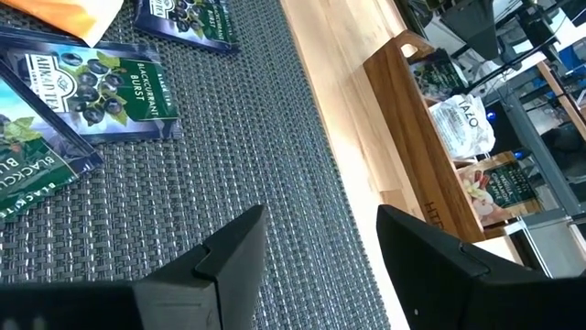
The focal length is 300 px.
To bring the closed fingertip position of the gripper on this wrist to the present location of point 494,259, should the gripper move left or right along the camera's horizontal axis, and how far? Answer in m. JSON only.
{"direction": "right", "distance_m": 0.032}

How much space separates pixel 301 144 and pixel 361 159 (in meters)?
0.073

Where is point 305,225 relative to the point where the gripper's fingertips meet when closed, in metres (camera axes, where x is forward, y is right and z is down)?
(0.105, -0.006, 0.024)

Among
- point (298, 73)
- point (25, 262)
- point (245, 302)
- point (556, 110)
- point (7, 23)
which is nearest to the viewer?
point (245, 302)

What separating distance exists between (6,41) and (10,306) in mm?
176

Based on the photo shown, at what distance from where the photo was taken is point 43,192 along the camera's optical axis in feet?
0.425

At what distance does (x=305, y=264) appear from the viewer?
20.1 centimetres

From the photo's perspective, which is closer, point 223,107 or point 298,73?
point 223,107

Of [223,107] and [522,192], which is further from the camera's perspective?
[522,192]

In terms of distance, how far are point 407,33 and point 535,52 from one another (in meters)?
3.165

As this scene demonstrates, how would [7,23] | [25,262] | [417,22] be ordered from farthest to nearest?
[417,22] → [7,23] → [25,262]

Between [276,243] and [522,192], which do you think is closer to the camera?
[276,243]

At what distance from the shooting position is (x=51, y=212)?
13.0 cm

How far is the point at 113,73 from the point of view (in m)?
0.172

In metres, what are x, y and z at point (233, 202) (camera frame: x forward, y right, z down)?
(0.188, -0.041, 0.023)

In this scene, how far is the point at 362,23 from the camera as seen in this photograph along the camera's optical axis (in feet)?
1.428

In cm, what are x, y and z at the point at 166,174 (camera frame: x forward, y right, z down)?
(16.8, -7.6, 0.5)

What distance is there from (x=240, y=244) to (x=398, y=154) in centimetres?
29.5

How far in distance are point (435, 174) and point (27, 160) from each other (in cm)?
31.4

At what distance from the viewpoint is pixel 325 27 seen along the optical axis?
36.2 cm

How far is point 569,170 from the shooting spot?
7.313 feet

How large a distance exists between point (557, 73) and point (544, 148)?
24.97 inches

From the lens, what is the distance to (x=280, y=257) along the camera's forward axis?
0.192 meters

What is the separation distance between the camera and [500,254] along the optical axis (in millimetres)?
393

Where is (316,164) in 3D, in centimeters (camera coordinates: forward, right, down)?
(24.9, 1.4, -0.1)

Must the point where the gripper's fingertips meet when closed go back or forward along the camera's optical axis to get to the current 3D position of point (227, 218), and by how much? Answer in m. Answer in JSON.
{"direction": "forward", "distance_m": 0.071}

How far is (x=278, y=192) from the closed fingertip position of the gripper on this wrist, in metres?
0.106
